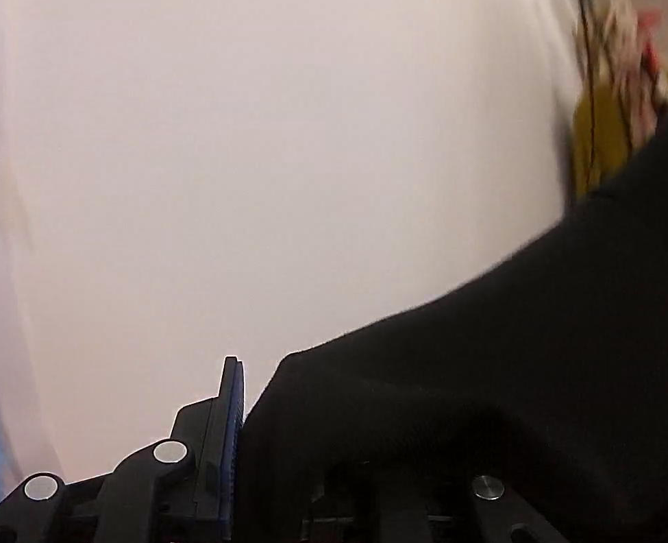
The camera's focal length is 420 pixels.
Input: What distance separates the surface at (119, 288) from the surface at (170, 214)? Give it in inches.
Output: 2.5 in
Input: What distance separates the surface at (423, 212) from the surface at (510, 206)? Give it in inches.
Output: 9.9 in
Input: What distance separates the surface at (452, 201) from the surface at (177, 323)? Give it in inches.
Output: 14.5 in
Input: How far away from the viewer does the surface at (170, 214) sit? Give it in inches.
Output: 11.0 in
